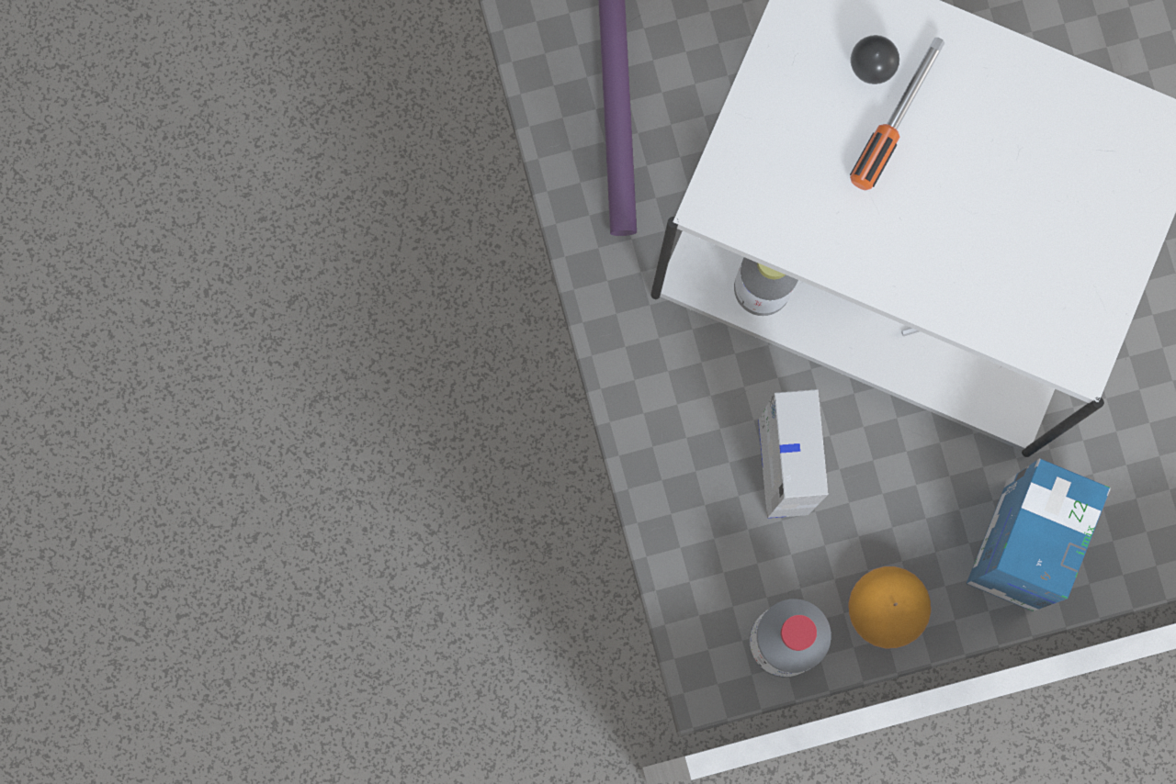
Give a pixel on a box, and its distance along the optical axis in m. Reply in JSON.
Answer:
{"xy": [793, 453], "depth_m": 2.302}

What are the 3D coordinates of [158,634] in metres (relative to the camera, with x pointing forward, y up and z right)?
(3.154, -0.284, -0.502)

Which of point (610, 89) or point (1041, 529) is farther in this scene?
point (610, 89)

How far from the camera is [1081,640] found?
10.414 ft

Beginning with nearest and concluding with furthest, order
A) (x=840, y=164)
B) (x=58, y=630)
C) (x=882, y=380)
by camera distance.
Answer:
(x=840, y=164) < (x=882, y=380) < (x=58, y=630)

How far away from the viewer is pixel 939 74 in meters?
2.202

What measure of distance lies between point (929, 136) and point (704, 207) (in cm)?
19.3

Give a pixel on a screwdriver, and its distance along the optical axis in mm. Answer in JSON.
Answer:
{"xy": [888, 131], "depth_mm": 2172}

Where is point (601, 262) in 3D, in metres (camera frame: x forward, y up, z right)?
(2.499, 0.120, 0.012)

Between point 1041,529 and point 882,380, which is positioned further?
point 882,380

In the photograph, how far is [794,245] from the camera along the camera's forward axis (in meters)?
2.178

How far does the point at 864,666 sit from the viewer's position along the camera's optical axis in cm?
244.8

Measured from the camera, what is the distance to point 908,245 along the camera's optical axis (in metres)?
2.180

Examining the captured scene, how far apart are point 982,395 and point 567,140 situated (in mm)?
450

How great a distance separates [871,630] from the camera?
2397 mm

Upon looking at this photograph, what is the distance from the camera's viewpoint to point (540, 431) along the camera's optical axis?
3198mm

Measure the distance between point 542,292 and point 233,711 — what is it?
614 mm

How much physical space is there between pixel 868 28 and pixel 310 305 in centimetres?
117.0

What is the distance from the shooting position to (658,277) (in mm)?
2392
